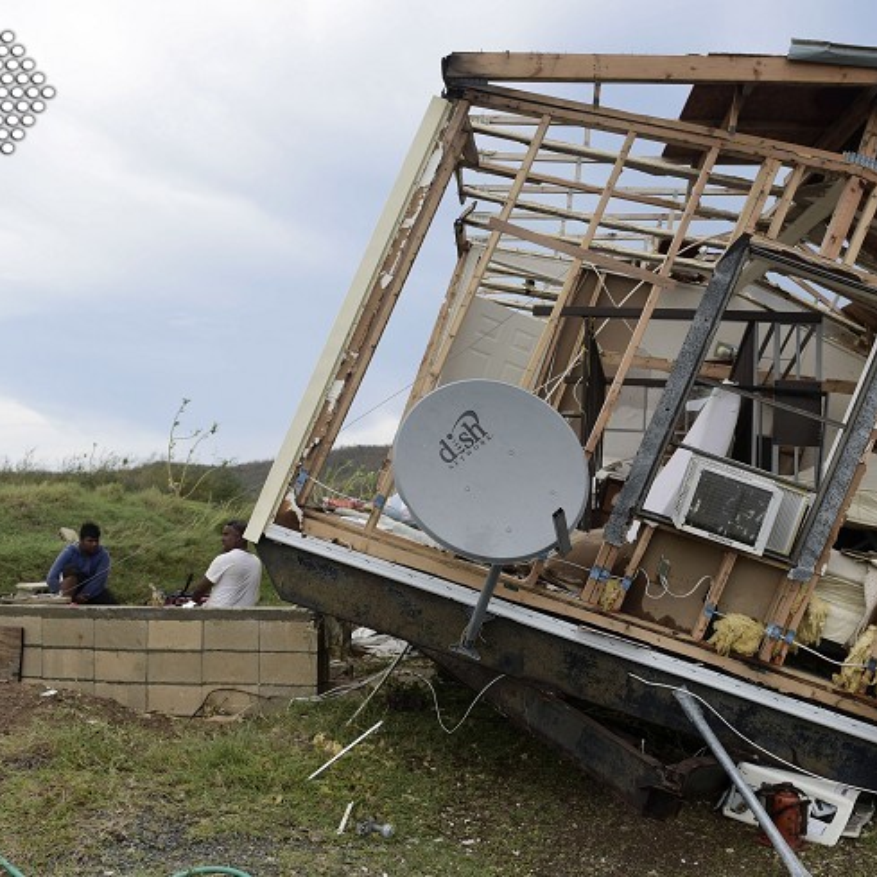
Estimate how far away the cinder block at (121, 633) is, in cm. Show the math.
Edge pixels: (94, 634), (148, 635)
Real size ≈ 38.1 cm
Apparent size = √((148 - 94)² + (635 - 634)²) = 54 px
Focal length ≈ 1090 px
Distance from the camera = focal length · real size / apparent size = 1090 · 38.1 / 54 = 769.1 cm
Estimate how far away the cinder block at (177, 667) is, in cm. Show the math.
Edge pixels: (147, 668), (201, 668)
Real size ≈ 38.2 cm
Apparent size = 201 - 147 = 54 px
Distance from the camera = focal length · real size / apparent size = 1090 · 38.2 / 54 = 771.1 cm
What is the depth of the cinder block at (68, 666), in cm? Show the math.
Edge pixels: (43, 664), (94, 665)
Real size ≈ 36.6 cm
Apparent size = √((94 - 43)² + (665 - 664)²) = 51 px
Distance from the camera = focal length · real size / apparent size = 1090 · 36.6 / 51 = 782.2 cm
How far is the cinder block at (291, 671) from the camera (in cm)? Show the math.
Edge pixels: (259, 672), (316, 672)
Real size ≈ 41.2 cm
Apparent size = 316 - 259 = 57 px
Distance from the camera = focal length · real size / apparent size = 1090 · 41.2 / 57 = 787.9 cm
